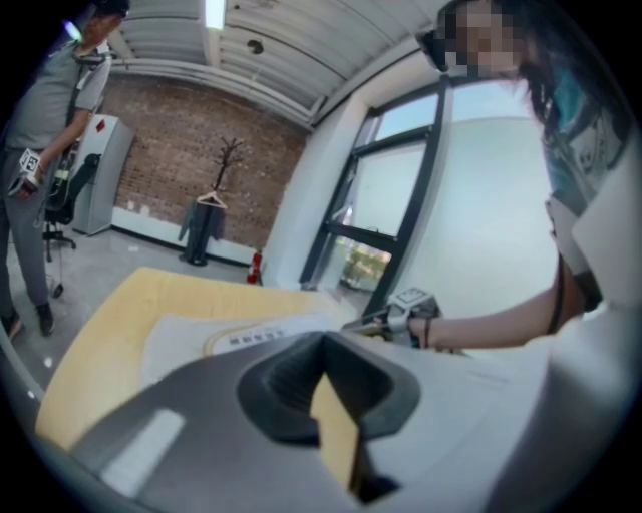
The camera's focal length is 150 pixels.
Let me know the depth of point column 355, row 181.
Close to 1.43 m.
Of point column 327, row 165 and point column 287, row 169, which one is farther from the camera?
The farther one is point column 287, row 169.
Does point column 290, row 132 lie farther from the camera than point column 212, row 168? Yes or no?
yes
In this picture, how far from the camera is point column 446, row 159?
About 0.66 m from the camera.
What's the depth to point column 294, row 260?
It's 1.47 m away.
